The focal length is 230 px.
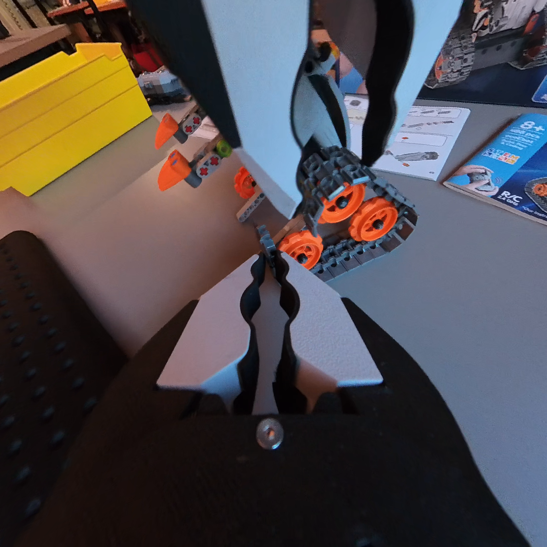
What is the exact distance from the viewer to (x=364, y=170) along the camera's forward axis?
127mm

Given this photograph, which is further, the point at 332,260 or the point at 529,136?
the point at 529,136

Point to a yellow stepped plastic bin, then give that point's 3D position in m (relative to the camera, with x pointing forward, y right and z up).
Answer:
(68, 112), at (0.364, -0.326, 0.255)

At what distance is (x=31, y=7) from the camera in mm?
3711

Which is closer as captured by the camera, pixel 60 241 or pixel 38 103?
pixel 60 241

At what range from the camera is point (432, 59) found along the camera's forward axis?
8.3cm

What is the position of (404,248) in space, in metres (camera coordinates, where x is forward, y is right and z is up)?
(0.185, 0.106, 0.020)

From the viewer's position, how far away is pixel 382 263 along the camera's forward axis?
0.601ft

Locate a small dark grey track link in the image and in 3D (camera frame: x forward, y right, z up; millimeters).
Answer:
(266, 242), at (139, -4, 19)

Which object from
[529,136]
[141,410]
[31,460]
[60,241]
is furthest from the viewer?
[60,241]

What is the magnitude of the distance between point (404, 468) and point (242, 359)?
0.045m

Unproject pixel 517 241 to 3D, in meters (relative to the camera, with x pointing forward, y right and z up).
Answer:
(0.169, 0.179, 0.023)

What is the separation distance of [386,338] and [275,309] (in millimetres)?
112

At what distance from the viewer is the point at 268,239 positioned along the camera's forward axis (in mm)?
142

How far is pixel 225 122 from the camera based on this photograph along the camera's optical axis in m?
0.067

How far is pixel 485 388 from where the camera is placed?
0.129 m

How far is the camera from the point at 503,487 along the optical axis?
0.109m

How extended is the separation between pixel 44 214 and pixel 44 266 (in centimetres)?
15.1

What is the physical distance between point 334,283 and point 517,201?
0.159 metres
